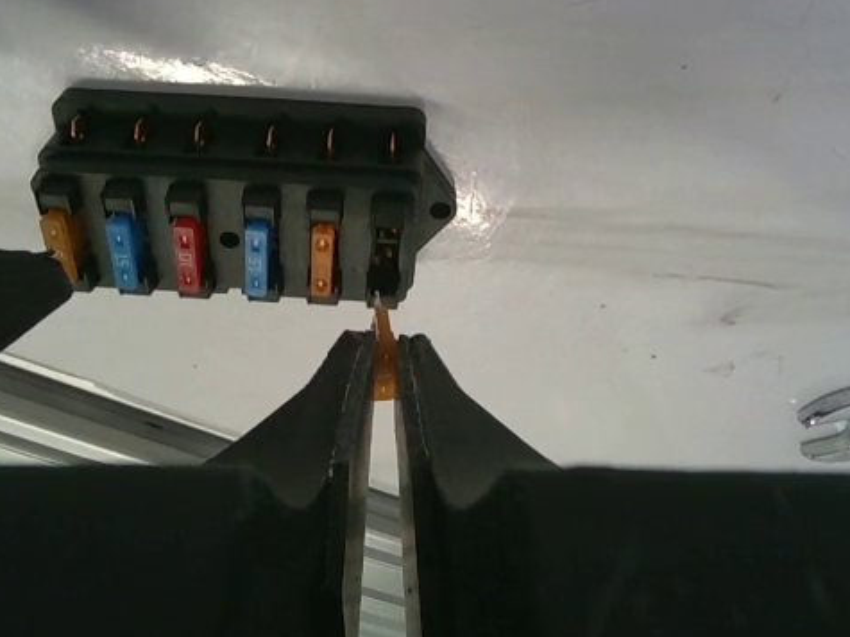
From this photo, how wide is the fuse box? (Unit: inches)
2.0 inches
How long is the fuse box at its longest point? (Unit: inches)
4.1 inches
How far off is the fuse box from whoever took this picture? (Unit: inches)
6.5 inches
